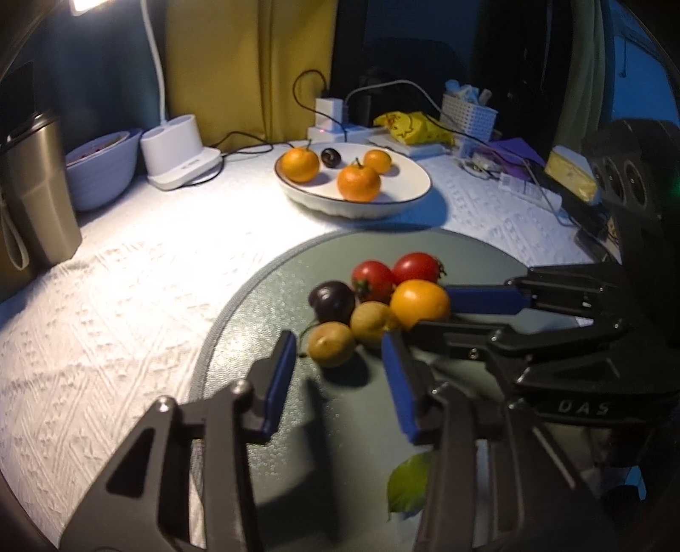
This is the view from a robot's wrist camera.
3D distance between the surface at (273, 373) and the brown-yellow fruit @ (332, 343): 46 millimeters
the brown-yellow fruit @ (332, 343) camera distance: 125 millimeters
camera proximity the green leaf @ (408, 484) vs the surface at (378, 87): the green leaf @ (408, 484)
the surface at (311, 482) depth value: 92 millimeters
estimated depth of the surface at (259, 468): 94 millimeters
